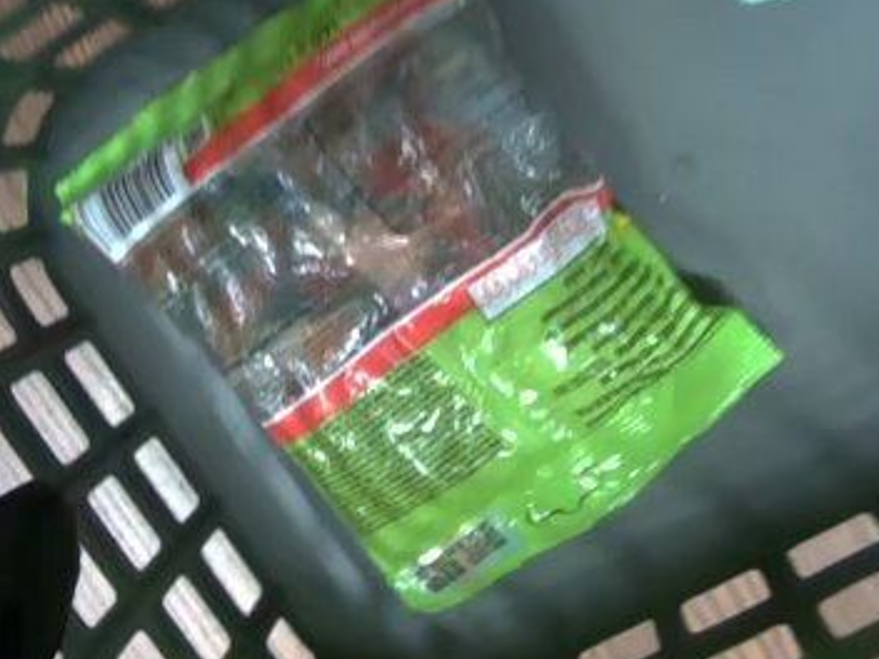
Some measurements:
With respect to the fingers, the green packet located at (353, 213) is located on the left.
The along-axis distance from the fingertips to the green packet located at (353, 213) works out to 5.0 in.
